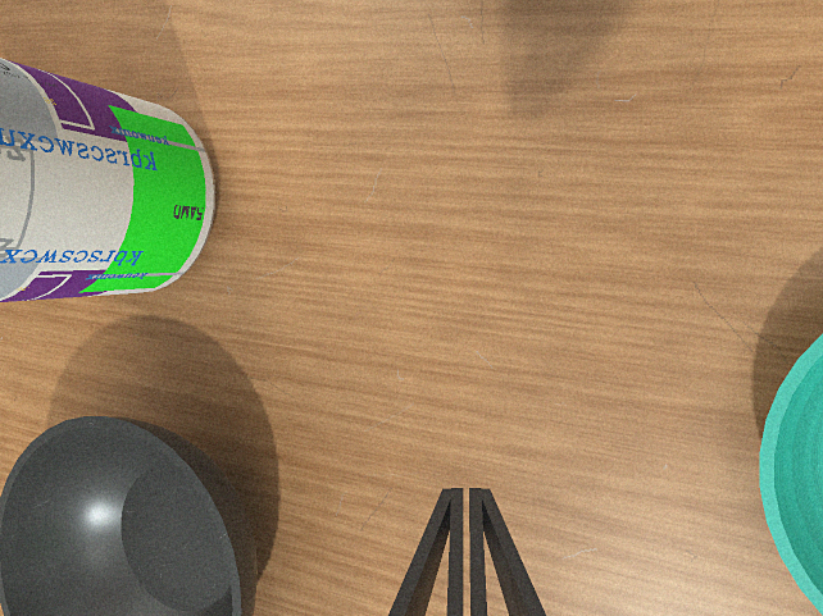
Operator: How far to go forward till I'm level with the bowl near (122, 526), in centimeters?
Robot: about 10 centimeters
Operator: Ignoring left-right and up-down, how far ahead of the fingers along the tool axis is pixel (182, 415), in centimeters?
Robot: about 11 centimeters
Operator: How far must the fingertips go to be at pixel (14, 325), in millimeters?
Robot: about 229 millimeters
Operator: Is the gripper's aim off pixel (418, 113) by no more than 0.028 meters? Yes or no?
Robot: no
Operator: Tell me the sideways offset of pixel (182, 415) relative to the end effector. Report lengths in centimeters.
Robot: left 10 centimeters
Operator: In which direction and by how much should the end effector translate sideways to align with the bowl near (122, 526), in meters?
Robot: left 0.12 meters
